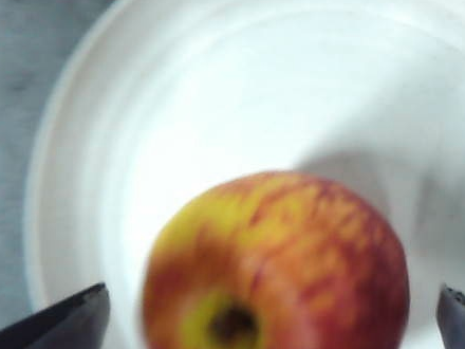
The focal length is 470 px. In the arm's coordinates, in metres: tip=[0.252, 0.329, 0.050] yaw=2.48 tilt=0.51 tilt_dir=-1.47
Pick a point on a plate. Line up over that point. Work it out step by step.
Plate: at (256, 79)
Going straight down, the gripper lands at: (283, 296)
Error right in the picture ≈ -0.023 m
Error up in the picture ≈ 0.070 m
Picture right, in the arm's axes = (cos(yaw), sin(yaw)) = (cos(2.48), sin(2.48)) = (-0.789, 0.614)
Picture up, in the arm's axes = (-sin(yaw), cos(yaw)) = (-0.614, -0.789)
Move = error right × picture right + error up × picture up = -0.023 × (-0.789, 0.614) + 0.070 × (-0.614, -0.789) = (-0.025, -0.069) m
Target = tip + move = (0.252, 0.329) + (-0.025, -0.069) = (0.227, 0.260) m
Length of the move = √((-0.025)² + (-0.069)²) = 0.073 m
Lined up already (within 0.02 m)? 0.073 ≥ 0.02, so no
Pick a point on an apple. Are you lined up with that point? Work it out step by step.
Apple: at (276, 302)
Going straight down, the gripper lands at: (283, 296)
Error right in the picture ≈ 0.009 m
Error up in the picture ≈ 0.005 m
Picture right, in the arm's axes = (cos(yaw), sin(yaw)) = (cos(2.48), sin(2.48)) = (-0.789, 0.614)
Picture up, in the arm's axes = (-sin(yaw), cos(yaw)) = (-0.614, -0.789)
Move = error right × picture right + error up × picture up = 0.009 × (-0.789, 0.614) + 0.005 × (-0.614, -0.789) = (-0.010, 0.002) m
Target = tip + move = (0.252, 0.329) + (-0.010, 0.002) = (0.242, 0.331) m
Length of the move = √((-0.010)² + 0.002²) = 0.010 m
Lined up (within 0.02 m)? 0.010 < 0.02, so yes
